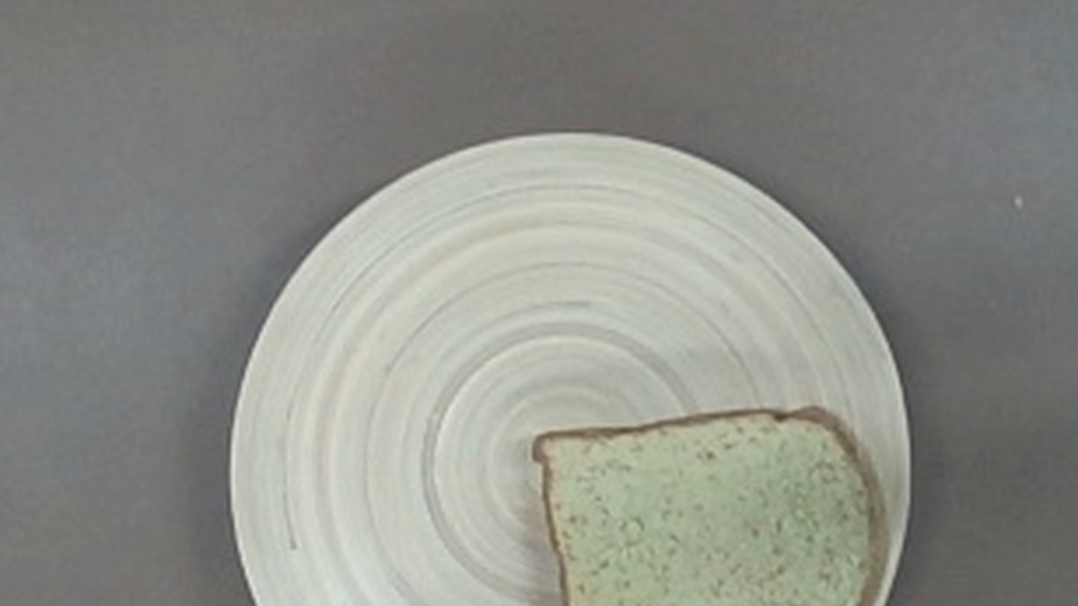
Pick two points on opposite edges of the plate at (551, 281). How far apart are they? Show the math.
Physical span ≈ 30.5 cm
Edge pixels: (232, 471), (908, 471)
Apparent span = 908 - 232 = 676 px
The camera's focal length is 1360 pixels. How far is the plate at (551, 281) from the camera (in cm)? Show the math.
Distance = focal length · physical span / apparent span = 1360 · 30.5 / 676 = 61.4 cm
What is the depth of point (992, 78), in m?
0.645
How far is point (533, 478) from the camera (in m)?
0.631
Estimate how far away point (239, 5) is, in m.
0.627
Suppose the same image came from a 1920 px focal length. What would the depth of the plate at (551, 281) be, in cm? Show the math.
Distance = focal length · physical span / apparent span = 1920 · 30.5 / 676 = 86.6 cm
